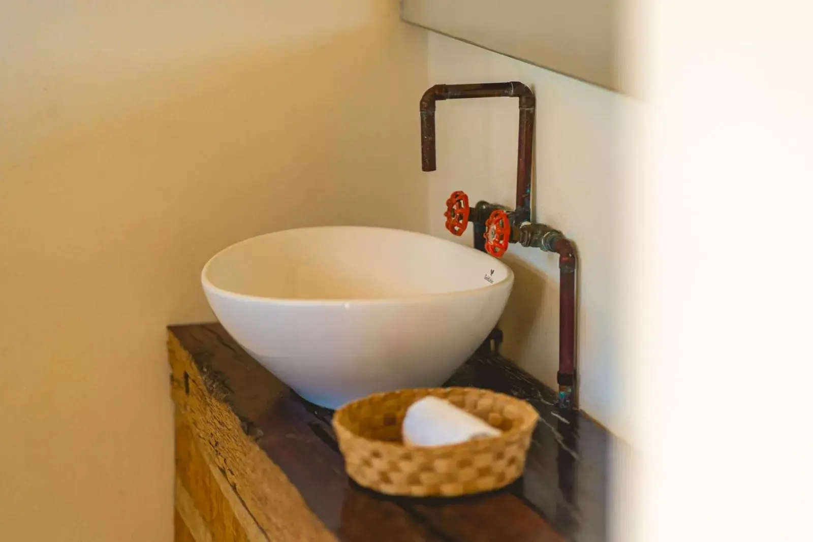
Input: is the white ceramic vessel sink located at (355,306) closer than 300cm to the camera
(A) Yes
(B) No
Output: A
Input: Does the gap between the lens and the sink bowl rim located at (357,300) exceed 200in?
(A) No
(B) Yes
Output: A
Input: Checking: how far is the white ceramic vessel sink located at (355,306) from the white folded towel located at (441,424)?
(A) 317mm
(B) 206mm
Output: B
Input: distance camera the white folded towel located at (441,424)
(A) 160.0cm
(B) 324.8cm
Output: A
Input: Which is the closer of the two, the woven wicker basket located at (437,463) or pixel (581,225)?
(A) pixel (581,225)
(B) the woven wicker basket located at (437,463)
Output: B
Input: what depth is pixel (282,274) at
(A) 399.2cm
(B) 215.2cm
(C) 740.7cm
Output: B
